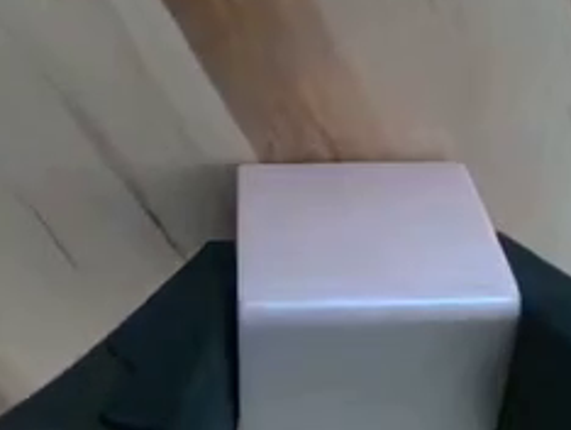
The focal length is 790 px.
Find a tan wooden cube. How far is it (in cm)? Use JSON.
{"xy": [367, 316], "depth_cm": 8.3}
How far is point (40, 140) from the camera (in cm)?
10.3
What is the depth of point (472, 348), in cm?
8.5
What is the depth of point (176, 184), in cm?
10.8
